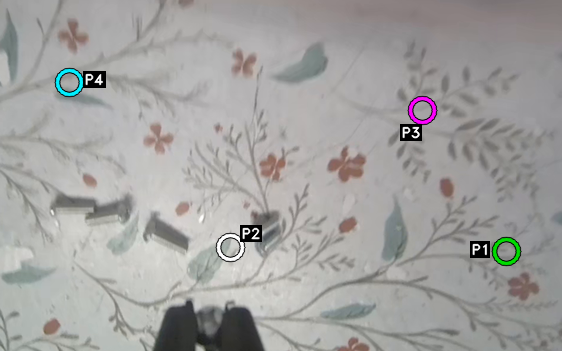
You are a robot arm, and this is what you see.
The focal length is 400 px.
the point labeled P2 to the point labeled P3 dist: 0.115 m.
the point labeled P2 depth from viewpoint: 0.218 m.
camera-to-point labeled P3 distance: 0.205 m.
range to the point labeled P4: 0.182 m.
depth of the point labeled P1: 0.232 m.
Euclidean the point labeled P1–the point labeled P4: 0.233 m.
